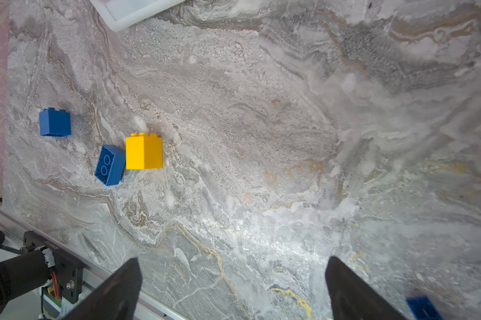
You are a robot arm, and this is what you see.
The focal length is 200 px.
If you use the loose yellow brick at <144, 151> as a reference, is the upright blue brick at <55, 122> on the left or the right in the photo? Left
Is the gripper's fingertip position past the upturned blue brick at <109, 164> after moving 40 cm forward? Return a boolean. True
In camera-relative terms, what left/right, up/down and forward/back movement carries the upturned blue brick at <109, 164> to the position of the upright blue brick at <55, 122>? Measure in centimeters. Left 12.7 cm, up 6.7 cm, forward 5.2 cm
